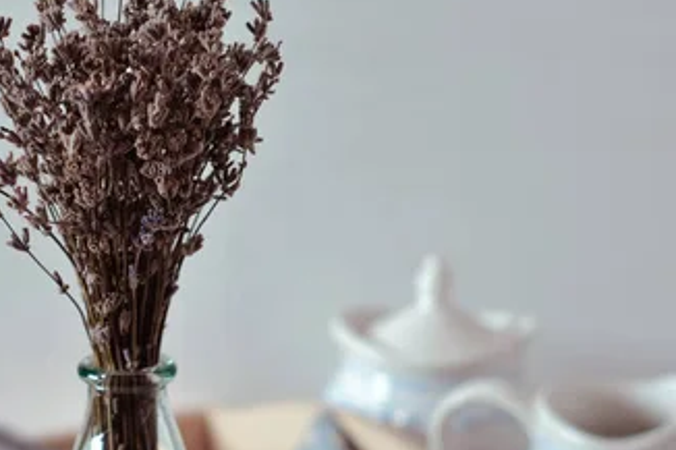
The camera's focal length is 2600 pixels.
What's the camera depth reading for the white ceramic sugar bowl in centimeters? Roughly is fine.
Approx. 127 cm
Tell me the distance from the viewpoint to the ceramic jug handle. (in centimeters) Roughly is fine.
Approx. 120 cm
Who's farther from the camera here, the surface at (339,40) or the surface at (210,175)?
The surface at (339,40)
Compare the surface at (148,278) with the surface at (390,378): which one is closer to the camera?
The surface at (148,278)
